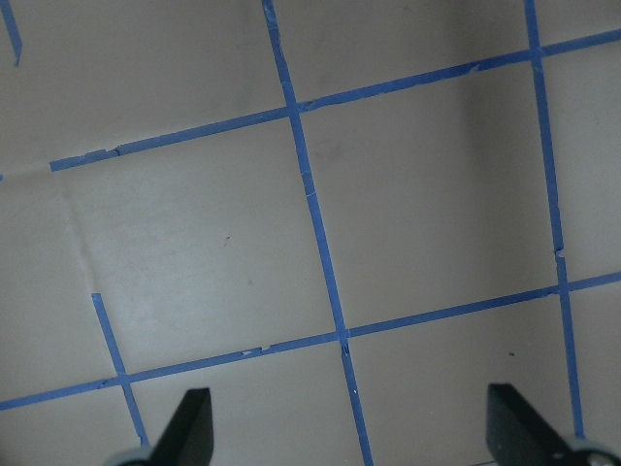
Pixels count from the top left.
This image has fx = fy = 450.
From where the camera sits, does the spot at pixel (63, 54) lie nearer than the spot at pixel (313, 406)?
yes

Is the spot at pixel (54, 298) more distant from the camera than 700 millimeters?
no

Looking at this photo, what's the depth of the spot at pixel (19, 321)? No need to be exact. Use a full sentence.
In this image, the depth of the spot at pixel (19, 321) is roughly 486 millimeters.

